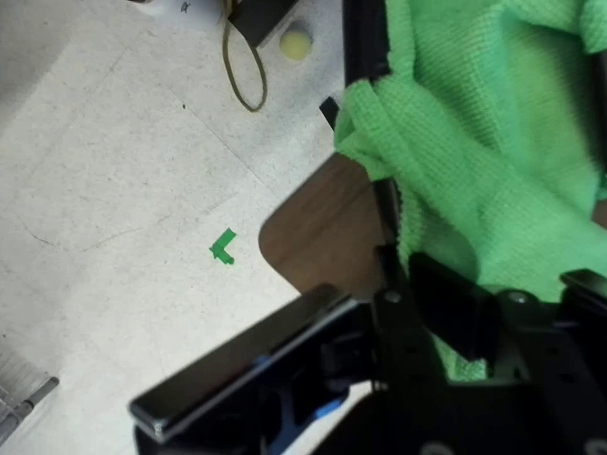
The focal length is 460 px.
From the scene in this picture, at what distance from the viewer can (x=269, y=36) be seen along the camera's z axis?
0.833 metres

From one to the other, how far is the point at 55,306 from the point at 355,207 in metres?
1.107

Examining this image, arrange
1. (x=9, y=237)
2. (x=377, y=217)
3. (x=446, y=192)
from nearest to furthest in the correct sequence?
(x=446, y=192) → (x=377, y=217) → (x=9, y=237)

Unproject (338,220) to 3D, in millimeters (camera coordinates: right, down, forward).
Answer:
(16, -3, 215)

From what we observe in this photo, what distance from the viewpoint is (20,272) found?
1114 millimetres

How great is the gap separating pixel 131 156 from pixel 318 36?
450mm

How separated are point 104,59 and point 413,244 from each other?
935mm

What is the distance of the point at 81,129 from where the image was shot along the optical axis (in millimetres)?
977

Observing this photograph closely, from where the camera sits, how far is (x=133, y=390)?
1.159 m

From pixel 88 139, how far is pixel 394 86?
3.172 feet

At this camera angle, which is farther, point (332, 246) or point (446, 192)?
point (332, 246)

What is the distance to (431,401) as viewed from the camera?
0.079 metres

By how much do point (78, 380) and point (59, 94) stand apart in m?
0.683

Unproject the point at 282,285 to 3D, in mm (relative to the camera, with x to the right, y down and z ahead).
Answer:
(-42, 122, 978)

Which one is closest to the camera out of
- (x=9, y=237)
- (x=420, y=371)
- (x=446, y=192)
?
(x=420, y=371)

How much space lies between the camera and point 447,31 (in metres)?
0.145

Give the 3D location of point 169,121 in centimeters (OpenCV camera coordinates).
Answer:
(-26.1, -20.9, 92.8)

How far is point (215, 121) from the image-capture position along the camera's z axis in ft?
2.972

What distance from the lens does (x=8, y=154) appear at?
1.030m

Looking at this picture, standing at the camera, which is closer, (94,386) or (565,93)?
(565,93)

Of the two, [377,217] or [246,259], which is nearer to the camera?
[377,217]

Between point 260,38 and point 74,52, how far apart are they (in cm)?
38.7

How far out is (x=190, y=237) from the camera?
991 millimetres
